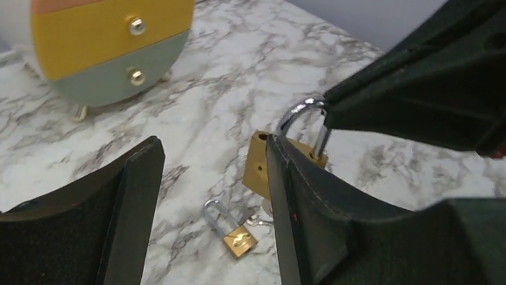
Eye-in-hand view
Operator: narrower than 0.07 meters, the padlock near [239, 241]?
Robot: yes
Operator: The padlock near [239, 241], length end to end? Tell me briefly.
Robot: Around 0.075 meters, longest side.
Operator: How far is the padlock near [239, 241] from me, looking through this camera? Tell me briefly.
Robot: I'd say 0.365 meters.
